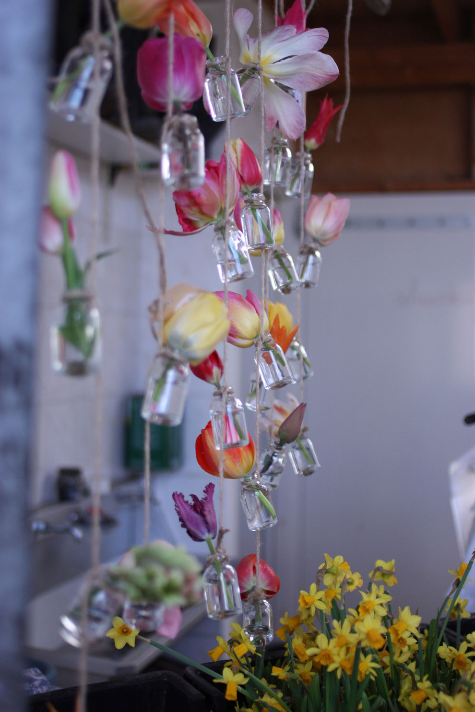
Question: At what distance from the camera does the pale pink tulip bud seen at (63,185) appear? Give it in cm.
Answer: 71 cm

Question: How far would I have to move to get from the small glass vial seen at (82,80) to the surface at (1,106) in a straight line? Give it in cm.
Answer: 7 cm

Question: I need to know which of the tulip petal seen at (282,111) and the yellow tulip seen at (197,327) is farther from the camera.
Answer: the tulip petal

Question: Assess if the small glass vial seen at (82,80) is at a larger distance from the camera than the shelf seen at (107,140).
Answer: nope

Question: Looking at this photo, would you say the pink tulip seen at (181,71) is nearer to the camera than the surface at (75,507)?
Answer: yep

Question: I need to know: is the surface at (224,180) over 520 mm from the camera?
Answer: yep

